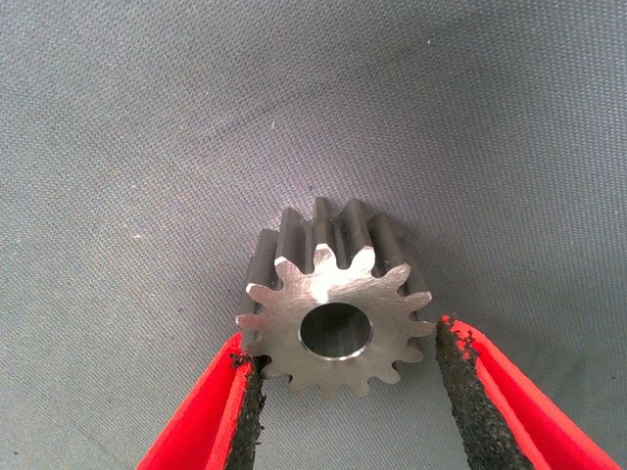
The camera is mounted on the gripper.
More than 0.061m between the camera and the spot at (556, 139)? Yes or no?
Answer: Yes.
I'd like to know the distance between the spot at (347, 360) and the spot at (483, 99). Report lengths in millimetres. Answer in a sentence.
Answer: The distance from the spot at (347, 360) to the spot at (483, 99) is 67mm.
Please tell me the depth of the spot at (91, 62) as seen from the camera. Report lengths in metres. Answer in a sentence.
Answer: In camera coordinates, the spot at (91, 62) has a depth of 0.080m.
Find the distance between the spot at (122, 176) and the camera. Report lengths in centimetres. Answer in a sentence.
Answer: The spot at (122, 176) sits 9.1cm from the camera.
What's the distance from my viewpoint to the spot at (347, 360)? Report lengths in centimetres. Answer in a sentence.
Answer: The camera is separated from the spot at (347, 360) by 8.3cm.
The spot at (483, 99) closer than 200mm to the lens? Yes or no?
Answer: Yes.
